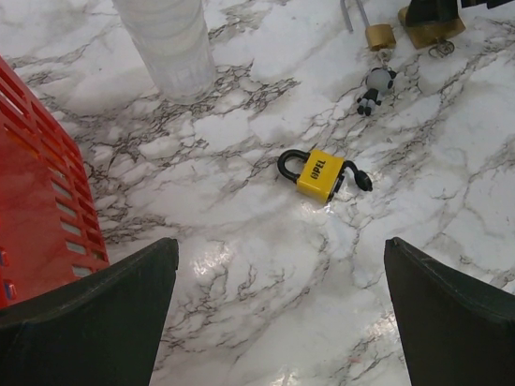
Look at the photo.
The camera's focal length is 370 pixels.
Q: In a sideways sweep starting at the far left edge of the camera view, does the gripper line up with the bottle at (x=156, y=2) after or before its current spot?
A: before
Q: In standard pixel coordinates, does the padlock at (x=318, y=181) have a smaller x-coordinate than the bottle at (x=156, y=2)?
A: no
Q: Using top-left origin pixel coordinates, which of the padlock or the bottle at (x=156, y=2) has the maximum vertical coordinate?
A: the padlock
